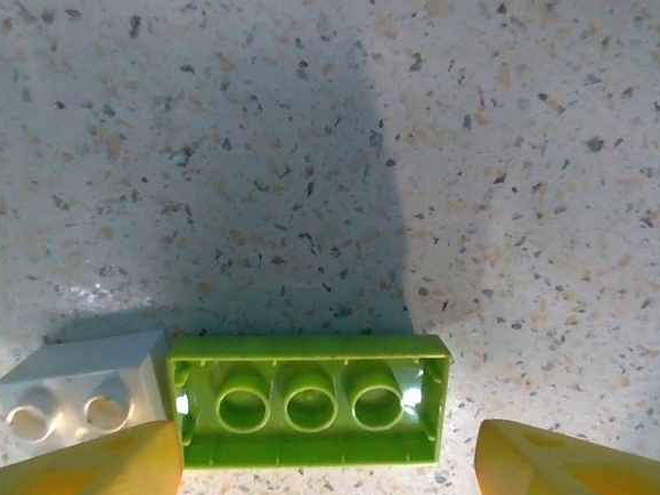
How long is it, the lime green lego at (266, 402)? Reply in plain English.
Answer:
It's about 6.3 cm long.
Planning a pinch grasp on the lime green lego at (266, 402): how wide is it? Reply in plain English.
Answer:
3.2 cm wide.
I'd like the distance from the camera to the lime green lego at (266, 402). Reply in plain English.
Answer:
Close to 10.4 cm.
